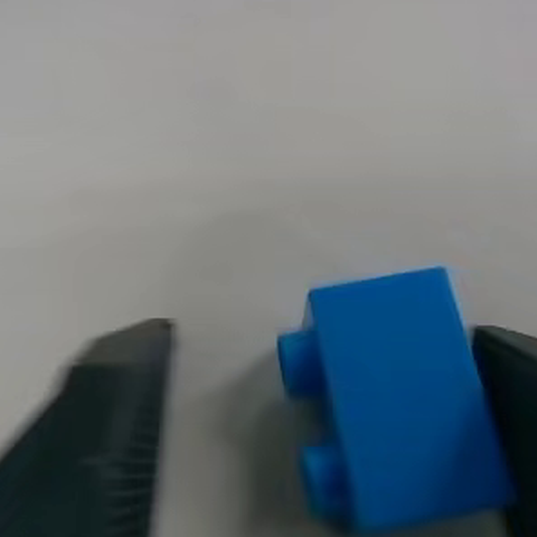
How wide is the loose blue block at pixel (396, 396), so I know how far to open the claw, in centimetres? It measures about 2.0 centimetres.
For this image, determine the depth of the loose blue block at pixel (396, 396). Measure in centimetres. The depth is 8.8 centimetres.
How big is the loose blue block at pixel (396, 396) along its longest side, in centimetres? Somewhere around 3.1 centimetres.
